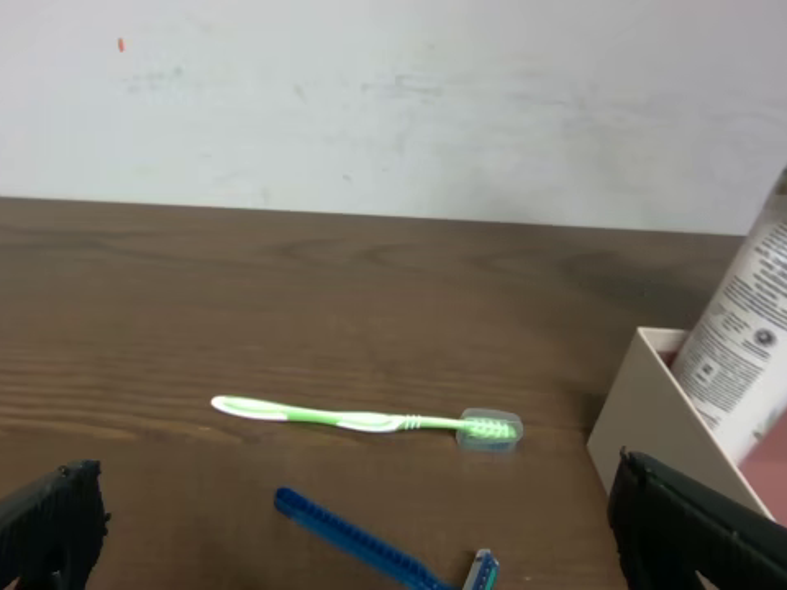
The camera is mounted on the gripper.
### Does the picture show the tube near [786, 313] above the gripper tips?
Yes.

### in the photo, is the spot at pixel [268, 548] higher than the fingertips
No.

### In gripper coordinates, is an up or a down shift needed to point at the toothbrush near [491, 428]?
The gripper should go down.

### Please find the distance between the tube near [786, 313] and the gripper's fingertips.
I estimate 0.226 meters.

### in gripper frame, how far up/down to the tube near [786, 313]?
It's 0.032 meters down.

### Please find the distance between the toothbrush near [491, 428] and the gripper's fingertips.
I estimate 0.240 meters.

